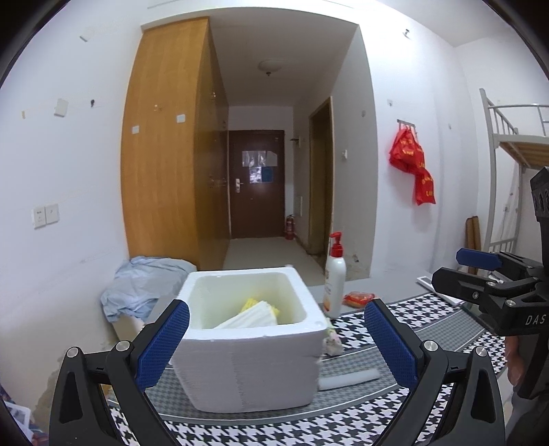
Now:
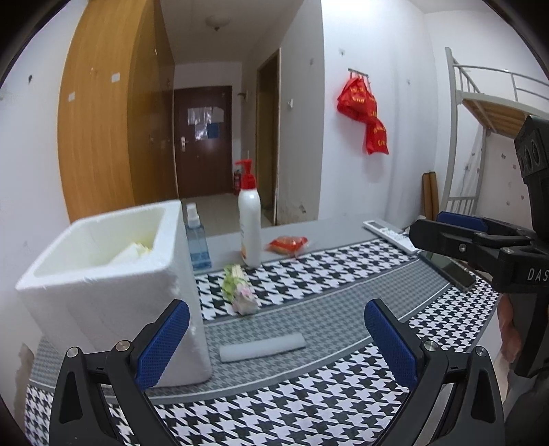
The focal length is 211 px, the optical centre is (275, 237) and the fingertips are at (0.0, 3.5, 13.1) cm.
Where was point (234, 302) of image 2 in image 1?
[325, 346]
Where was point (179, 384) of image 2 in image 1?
[286, 407]
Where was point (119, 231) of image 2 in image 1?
[239, 287]
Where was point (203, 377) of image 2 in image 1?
[307, 401]
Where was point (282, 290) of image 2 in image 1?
[358, 337]
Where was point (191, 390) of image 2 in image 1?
[296, 411]
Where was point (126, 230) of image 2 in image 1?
[244, 286]
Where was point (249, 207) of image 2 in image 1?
[337, 271]
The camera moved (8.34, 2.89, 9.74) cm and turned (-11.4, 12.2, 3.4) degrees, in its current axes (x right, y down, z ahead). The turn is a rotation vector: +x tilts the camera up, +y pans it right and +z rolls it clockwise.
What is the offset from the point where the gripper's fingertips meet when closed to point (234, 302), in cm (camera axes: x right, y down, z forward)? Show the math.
In image 1: (325, 346)
Lens distortion: too large to triangulate
Depth ≈ 29.2 cm
Right of the camera ≈ -6.0 cm
Down from the camera ≈ 9.4 cm
Offset = (right, down, depth) − fingertips = (-6.0, 9.4, 29.2) − (0.0, 3.5, 13.1) = (-6.0, 5.9, 16.1) cm
Between the fingers? no
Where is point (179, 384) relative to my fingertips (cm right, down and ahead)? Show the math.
In image 1: (286, 407)
Lens distortion: too large to triangulate
Depth ≈ 17.5 cm
Right of the camera ≈ -10.7 cm
Down from the camera ≈ 16.3 cm
Offset = (right, down, depth) − fingertips = (-10.7, 16.3, 17.5) − (0.0, 3.5, 13.1) = (-10.7, 12.8, 4.4) cm
Between the fingers? no
